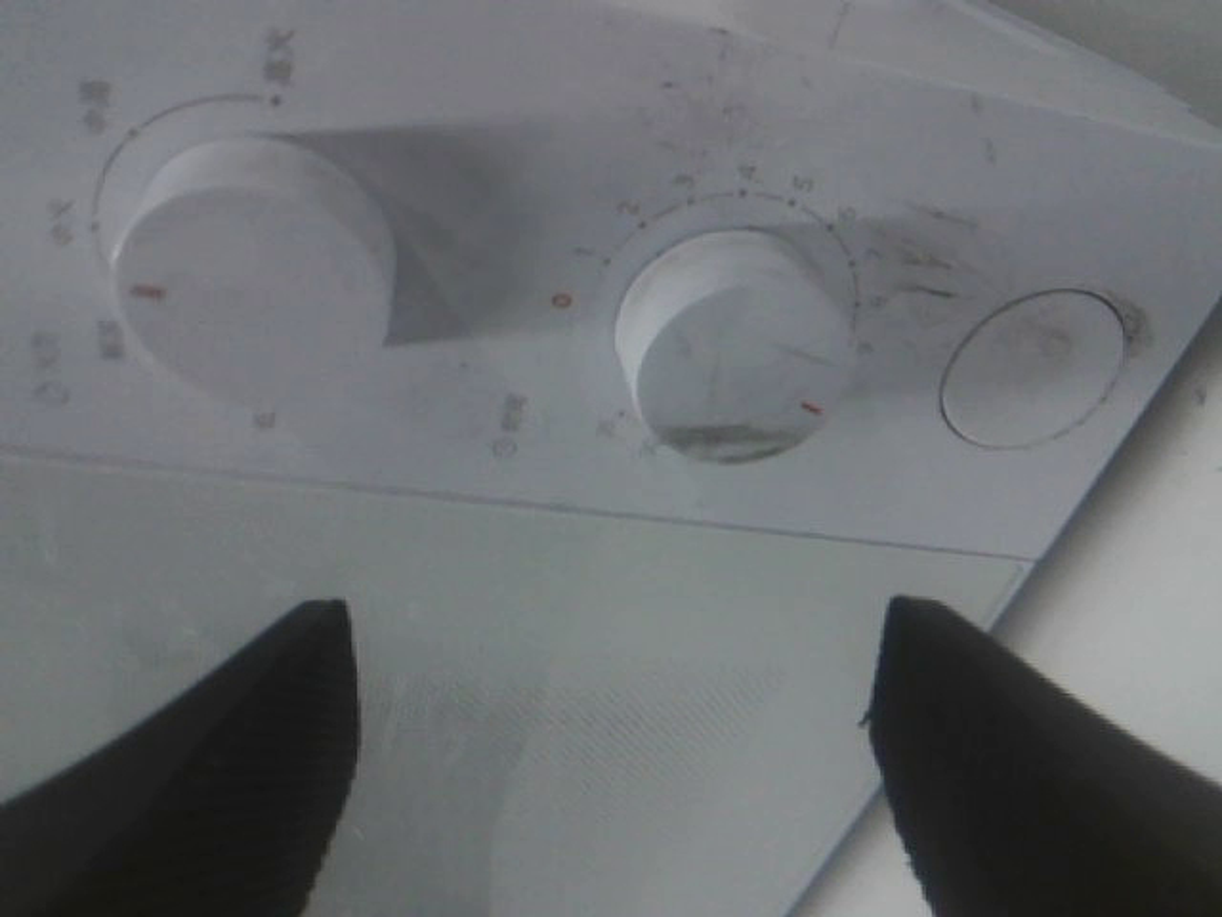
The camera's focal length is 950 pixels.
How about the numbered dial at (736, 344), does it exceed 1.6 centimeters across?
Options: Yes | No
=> Yes
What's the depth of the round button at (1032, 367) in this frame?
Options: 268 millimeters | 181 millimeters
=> 181 millimeters
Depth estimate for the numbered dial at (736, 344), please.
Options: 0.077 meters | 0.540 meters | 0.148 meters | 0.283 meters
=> 0.148 meters
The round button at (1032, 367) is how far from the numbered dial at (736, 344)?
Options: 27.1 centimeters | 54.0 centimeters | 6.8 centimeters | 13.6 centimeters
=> 6.8 centimeters
